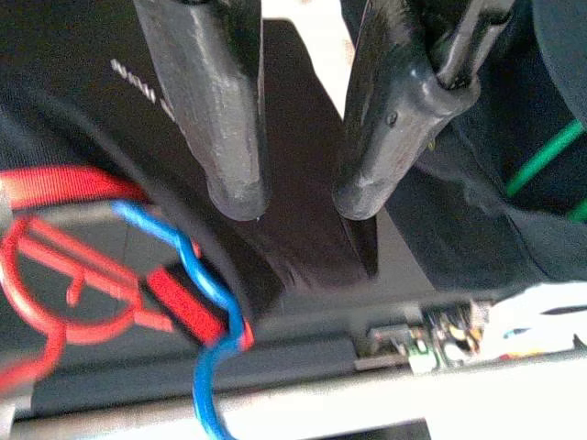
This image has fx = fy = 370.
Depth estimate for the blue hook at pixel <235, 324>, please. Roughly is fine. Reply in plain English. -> Looks like 174 mm.
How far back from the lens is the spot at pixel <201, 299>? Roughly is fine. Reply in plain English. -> Looks like 175 mm.
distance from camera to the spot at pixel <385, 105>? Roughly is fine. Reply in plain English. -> 63 mm, roughly.
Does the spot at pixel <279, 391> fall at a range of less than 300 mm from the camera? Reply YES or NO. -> YES
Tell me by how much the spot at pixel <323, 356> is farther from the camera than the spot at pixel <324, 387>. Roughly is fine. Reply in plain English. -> 688 mm, approximately.
